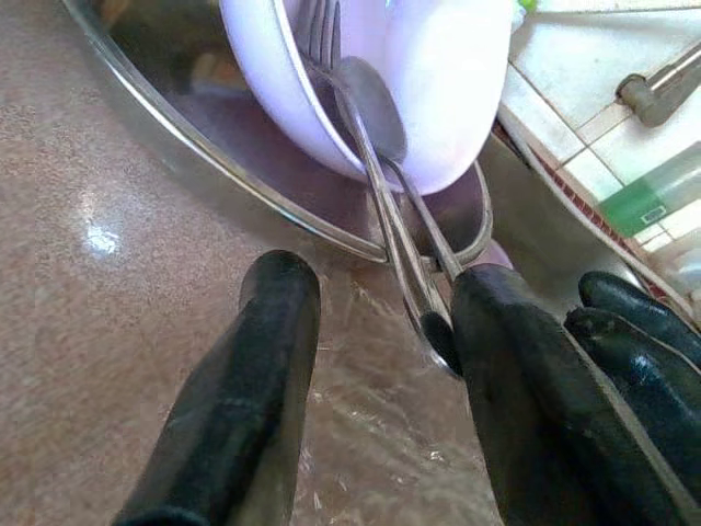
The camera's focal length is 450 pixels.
Nearer to camera: the spot at (x=125, y=204), or the spot at (x=236, y=114)?
Options: the spot at (x=236, y=114) | the spot at (x=125, y=204)
the spot at (x=125, y=204)
Nearer to camera: the spot at (x=337, y=166), or the spot at (x=288, y=203)?
Options: the spot at (x=288, y=203) | the spot at (x=337, y=166)
the spot at (x=288, y=203)
Let me know the depth of the spot at (x=459, y=504).
Options: 134 mm | 87 mm
134 mm
Calculate the distance from the spot at (x=125, y=204) to the spot at (x=61, y=126).
Options: 43 mm | 26 mm
26 mm
Find the depth of the spot at (x=61, y=126).
Options: 35 mm | 20 mm | 64 mm | 115 mm
115 mm
